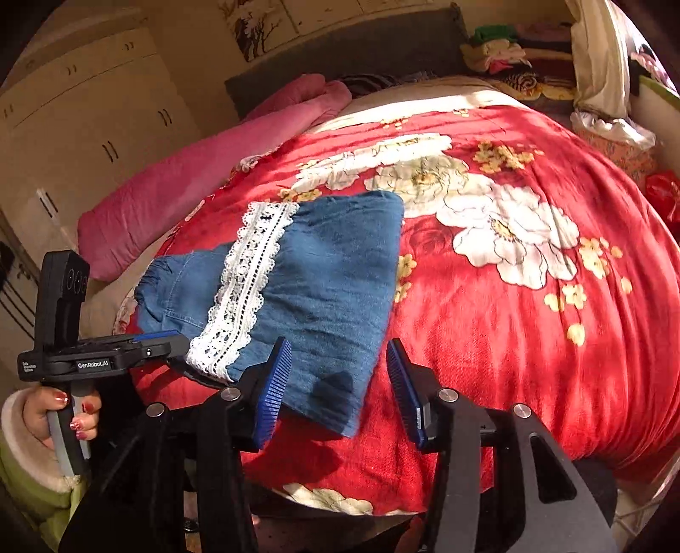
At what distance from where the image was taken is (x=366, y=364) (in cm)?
16.0

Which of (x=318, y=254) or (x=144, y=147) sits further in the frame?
(x=144, y=147)

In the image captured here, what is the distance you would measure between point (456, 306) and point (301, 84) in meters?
1.610

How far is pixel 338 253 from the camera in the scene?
0.237 m

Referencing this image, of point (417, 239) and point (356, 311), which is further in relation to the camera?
point (417, 239)

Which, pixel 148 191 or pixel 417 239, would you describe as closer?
pixel 417 239

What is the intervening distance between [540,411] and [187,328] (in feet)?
1.061

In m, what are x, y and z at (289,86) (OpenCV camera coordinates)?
(-0.293, -1.162, 1.232)

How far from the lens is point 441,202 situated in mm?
261

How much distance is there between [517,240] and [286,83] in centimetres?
231.3

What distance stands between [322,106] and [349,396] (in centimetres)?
116.7

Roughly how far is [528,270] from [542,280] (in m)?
0.016

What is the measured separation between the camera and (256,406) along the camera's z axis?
0.249 ft

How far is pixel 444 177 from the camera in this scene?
0.992 feet

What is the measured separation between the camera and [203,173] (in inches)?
27.15

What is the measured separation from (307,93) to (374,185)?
1.343 metres

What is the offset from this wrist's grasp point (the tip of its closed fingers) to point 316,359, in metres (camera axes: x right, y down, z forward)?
(-0.016, 0.018, 0.045)

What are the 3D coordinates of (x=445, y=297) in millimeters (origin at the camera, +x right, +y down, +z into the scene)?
(81, 13, 186)

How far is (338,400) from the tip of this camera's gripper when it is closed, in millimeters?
39

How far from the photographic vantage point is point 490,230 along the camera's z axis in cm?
21.1

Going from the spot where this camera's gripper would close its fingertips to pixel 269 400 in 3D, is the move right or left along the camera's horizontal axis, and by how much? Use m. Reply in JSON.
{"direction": "left", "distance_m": 0.026}

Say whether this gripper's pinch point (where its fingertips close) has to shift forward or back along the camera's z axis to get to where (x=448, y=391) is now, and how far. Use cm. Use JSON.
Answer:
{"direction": "back", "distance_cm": 5.1}

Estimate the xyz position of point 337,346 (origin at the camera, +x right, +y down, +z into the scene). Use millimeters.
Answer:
(0, 45, 174)

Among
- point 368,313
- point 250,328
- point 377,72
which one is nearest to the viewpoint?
point 368,313

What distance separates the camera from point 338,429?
135mm

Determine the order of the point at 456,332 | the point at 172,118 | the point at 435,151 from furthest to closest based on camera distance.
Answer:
the point at 172,118
the point at 435,151
the point at 456,332

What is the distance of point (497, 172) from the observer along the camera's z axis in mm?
271
